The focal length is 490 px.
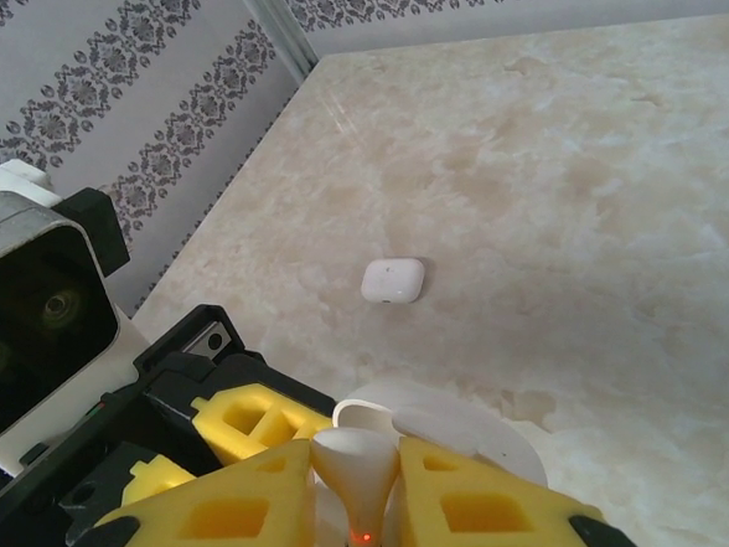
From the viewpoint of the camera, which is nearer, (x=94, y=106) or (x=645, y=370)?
(x=645, y=370)

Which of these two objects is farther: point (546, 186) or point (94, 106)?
point (94, 106)

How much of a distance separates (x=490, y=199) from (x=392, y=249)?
10.7 cm

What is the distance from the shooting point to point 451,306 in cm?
42.8

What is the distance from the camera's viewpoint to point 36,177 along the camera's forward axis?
130 mm

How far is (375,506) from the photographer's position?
0.08m

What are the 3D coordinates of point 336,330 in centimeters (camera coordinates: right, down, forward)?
(-2.7, 5.5, 47.3)

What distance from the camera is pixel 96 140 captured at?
63.0 centimetres

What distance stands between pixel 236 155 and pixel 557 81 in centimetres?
49.5

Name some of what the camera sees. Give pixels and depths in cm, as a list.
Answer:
- beige marbled table (601, 164): 43.8 cm

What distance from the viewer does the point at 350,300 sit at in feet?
1.59

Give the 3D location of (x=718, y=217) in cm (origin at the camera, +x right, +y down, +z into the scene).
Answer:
(26.3, -4.1, 36.5)

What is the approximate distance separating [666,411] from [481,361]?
12.7 centimetres

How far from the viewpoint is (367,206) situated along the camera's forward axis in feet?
1.81

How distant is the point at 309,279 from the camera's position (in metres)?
0.53

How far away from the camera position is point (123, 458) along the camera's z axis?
0.394 ft

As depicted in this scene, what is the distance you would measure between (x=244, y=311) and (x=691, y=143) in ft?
1.50
